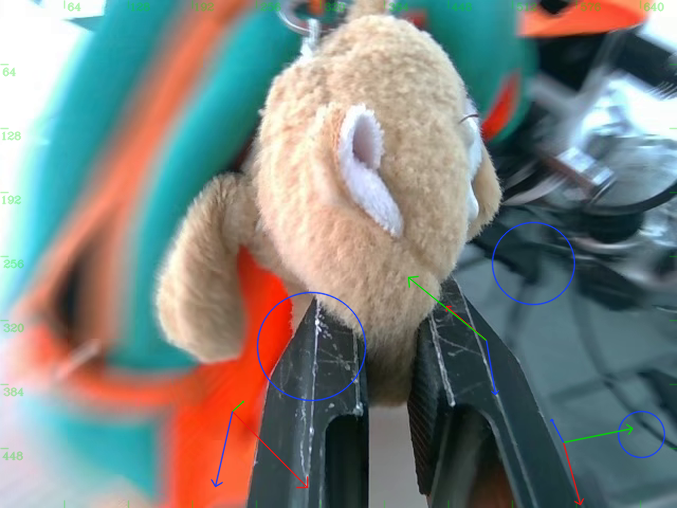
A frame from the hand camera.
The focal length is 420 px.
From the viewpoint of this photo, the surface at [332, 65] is 0.074 m away.
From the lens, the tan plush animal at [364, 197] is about 0.064 m away.
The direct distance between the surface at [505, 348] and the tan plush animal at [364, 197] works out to 0.033 m.
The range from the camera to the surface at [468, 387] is 0.061 m.
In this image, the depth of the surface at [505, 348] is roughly 0.066 m.
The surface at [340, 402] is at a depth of 0.059 m.
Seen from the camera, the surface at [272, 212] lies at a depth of 0.072 m.
